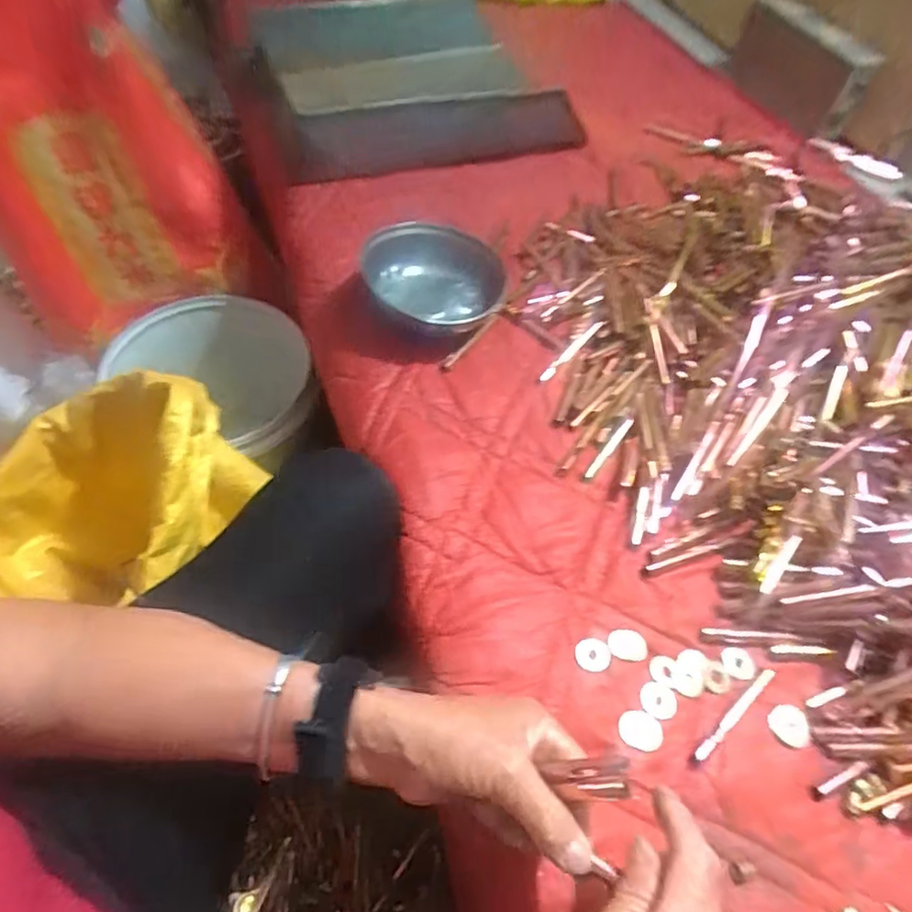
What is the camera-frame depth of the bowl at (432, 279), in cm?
59.3
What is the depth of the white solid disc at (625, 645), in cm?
42.9
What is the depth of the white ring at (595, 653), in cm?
42.3
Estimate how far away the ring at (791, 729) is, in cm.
40.0
